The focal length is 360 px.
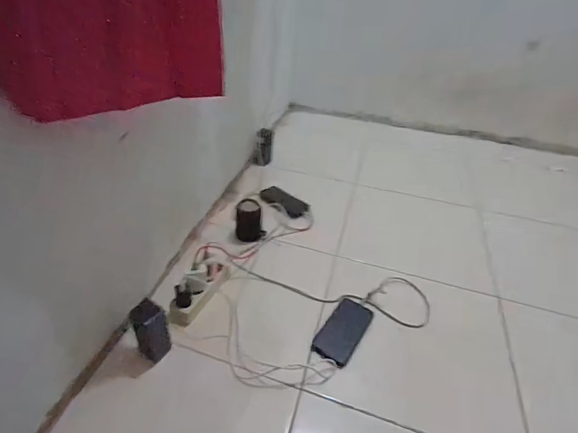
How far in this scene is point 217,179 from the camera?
107.5cm

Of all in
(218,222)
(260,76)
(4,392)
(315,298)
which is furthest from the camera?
(260,76)

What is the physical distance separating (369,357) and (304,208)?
1.657ft

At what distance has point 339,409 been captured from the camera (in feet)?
2.162

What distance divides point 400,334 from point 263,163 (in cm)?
74.4

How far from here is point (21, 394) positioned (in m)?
0.489

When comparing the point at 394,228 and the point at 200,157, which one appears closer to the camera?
the point at 200,157

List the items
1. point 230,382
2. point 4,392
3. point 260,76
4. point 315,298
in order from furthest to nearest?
1. point 260,76
2. point 315,298
3. point 230,382
4. point 4,392

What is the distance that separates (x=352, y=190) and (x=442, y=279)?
43.2 cm

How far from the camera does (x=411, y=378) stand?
2.451ft

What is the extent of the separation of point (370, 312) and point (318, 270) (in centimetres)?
17.9

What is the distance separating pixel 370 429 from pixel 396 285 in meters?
0.347

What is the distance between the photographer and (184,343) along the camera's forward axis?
0.703 metres

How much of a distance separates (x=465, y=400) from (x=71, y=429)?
723mm

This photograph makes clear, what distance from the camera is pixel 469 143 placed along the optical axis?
62.54 inches

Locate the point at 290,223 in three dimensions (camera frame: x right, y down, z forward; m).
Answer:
(0.002, 0.020, 1.077)

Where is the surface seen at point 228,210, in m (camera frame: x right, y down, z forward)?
(-0.189, -0.018, 1.088)

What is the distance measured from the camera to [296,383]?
69.6cm

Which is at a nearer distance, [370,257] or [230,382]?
[230,382]

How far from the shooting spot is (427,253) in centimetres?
101.1

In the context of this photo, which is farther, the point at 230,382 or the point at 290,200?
the point at 290,200

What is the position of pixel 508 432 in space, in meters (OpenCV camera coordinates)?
(0.383, 0.381, 0.668)

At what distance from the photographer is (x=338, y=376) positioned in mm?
716
